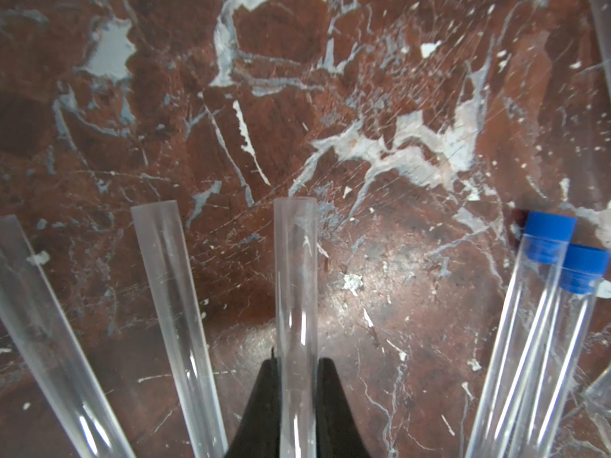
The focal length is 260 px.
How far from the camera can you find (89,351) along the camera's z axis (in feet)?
0.353

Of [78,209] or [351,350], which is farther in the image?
[351,350]

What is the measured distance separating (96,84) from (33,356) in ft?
0.340

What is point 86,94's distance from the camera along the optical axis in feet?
0.295

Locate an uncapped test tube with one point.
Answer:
[295,278]

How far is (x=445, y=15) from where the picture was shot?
0.102 meters

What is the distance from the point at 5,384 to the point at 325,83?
0.177m

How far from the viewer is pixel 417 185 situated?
11.3 cm

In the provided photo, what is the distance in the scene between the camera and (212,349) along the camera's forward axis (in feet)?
0.376

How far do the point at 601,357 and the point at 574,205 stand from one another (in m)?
0.087

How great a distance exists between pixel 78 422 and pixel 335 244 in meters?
0.135

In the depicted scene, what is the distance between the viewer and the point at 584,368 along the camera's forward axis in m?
0.146

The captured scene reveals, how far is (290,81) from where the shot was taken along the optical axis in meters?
0.099

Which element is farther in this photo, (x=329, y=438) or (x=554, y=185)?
(x=554, y=185)

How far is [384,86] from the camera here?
0.340 ft

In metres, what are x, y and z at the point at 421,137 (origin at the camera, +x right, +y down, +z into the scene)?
(0.049, -0.036, 0.110)

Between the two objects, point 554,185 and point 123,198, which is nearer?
point 123,198

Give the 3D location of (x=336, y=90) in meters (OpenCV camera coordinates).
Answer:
(0.012, -0.051, 0.101)
